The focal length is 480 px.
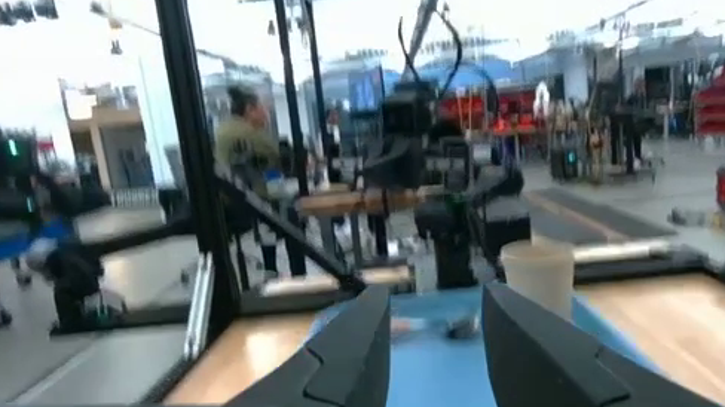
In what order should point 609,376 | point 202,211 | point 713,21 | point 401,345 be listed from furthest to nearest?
point 713,21 → point 202,211 → point 401,345 → point 609,376

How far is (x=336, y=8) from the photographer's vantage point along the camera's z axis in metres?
4.339

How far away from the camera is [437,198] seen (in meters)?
0.703

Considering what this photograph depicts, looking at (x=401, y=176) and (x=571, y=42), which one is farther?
(x=571, y=42)

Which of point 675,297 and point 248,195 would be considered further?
point 248,195

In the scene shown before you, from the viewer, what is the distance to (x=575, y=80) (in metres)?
4.668

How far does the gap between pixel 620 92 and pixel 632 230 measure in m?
2.178

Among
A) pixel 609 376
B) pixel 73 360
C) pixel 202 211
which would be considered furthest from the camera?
pixel 73 360

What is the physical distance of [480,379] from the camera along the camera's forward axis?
476 millimetres

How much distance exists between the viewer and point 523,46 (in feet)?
15.382

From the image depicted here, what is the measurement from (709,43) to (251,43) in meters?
4.306

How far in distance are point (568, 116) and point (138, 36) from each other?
4170mm

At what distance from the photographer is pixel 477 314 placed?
609mm

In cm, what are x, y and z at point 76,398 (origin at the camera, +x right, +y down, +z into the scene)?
(-132.3, 91.0, 229.7)

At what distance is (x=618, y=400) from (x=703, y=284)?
0.703m

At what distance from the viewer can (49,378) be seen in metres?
2.577

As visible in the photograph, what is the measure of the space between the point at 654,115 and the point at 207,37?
14.054ft

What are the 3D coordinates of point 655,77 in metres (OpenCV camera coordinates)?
(2.911, -1.245, 4.570)

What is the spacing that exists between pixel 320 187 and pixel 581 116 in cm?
362.2

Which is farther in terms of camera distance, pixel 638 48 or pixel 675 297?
pixel 638 48

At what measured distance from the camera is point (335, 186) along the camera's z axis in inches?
82.76

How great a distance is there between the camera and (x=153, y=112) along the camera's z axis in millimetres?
4662

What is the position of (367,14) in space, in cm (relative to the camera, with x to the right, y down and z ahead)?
(5.7, -169.2, 434.3)
